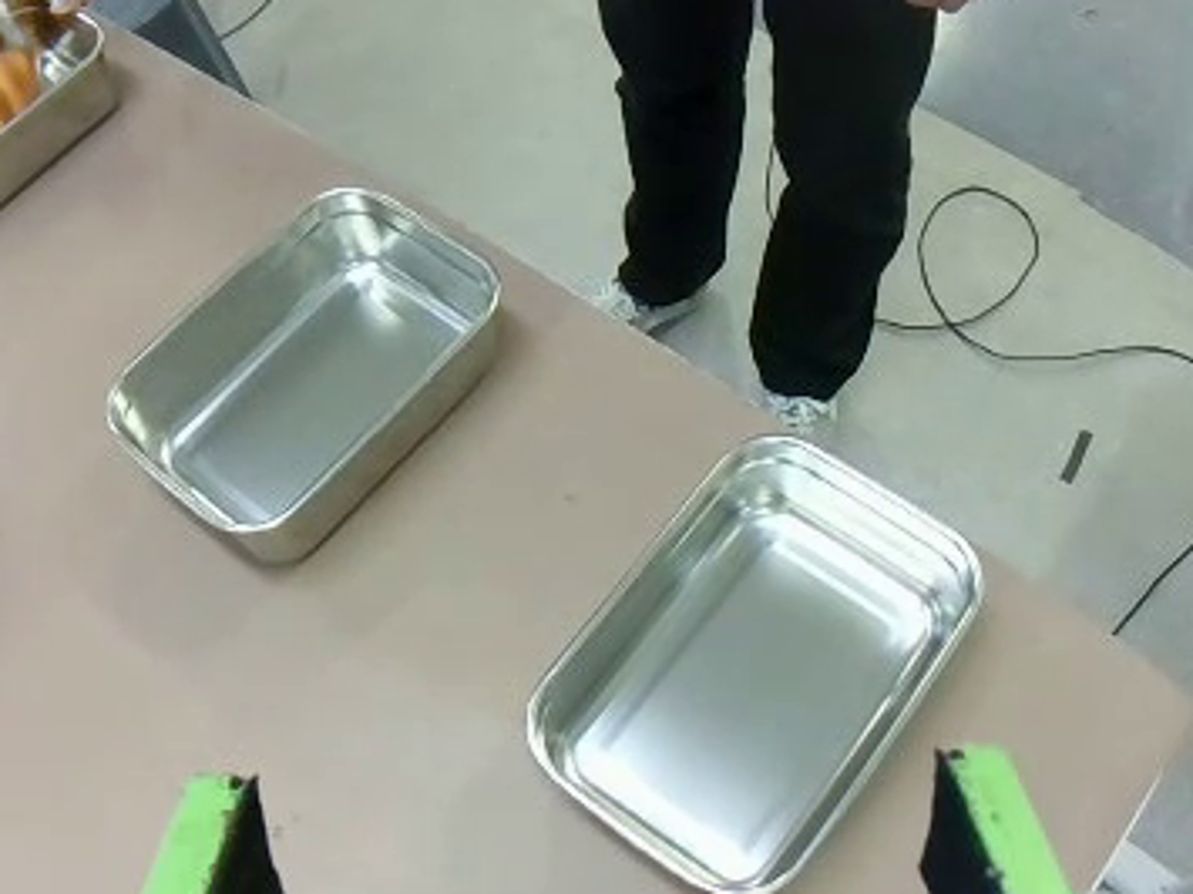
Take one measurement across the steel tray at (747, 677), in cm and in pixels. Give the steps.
Physical size ≈ 13.3 cm
Edge pixels: (637, 571), (882, 755)
Apparent size = √((882 − 637)² + (755 − 571)²) = 306 px
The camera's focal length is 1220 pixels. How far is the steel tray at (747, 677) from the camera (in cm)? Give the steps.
Distance from the camera = focal length × physical size ÷ apparent size = 1220 × 13.3 ÷ 306 = 53.0 cm
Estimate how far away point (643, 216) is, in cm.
147.6
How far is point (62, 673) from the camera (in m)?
0.566
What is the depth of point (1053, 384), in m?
1.627
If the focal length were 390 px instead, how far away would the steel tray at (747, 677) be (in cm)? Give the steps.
Distance from the camera = focal length × physical size ÷ apparent size = 390 × 13.3 ÷ 306 = 17.0 cm
